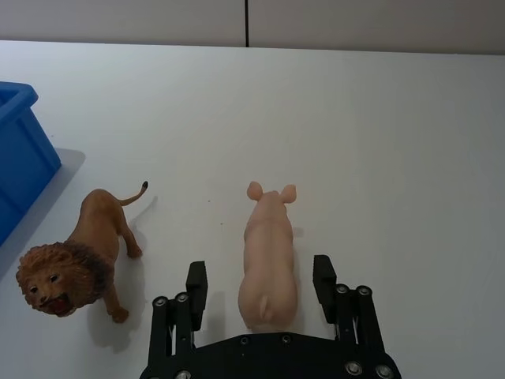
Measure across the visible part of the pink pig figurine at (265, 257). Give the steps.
Real size ≈ 2.7 cm
Edges: (244, 257), (293, 257)
Size in the image = 293 - 244 = 49 px
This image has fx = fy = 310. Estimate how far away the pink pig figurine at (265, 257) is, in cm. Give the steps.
Distance from the camera = focal length × real size / size in the image = 310 × 2.7 / 49 = 17.1 cm
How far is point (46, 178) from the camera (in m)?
0.259
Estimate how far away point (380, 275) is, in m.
0.200
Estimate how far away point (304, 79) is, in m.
0.375
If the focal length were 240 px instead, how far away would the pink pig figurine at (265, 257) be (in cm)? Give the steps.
Distance from the camera = focal length × real size / size in the image = 240 × 2.7 / 49 = 13.2 cm
